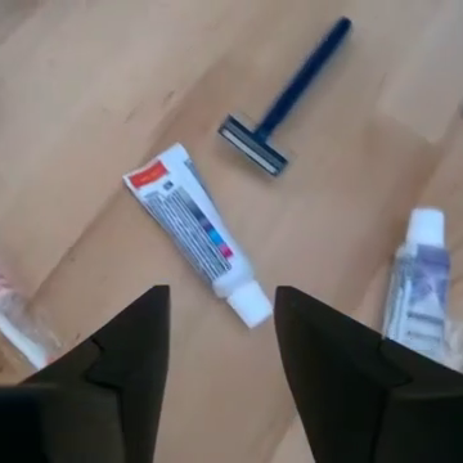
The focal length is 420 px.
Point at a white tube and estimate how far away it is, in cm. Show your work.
Position in the image: (194, 232)
Edge pixels: (151, 160), (254, 326)
Size in the image = √((254 − 151)² + (326 − 160)²) = 195 px
Actual size ≈ 10.2 cm
Distance = focal length × actual size / size in the image = 420 × 10.2 / 195 = 22.0 cm
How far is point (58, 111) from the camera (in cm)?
23.4
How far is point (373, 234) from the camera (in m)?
0.22
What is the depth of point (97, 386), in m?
0.06
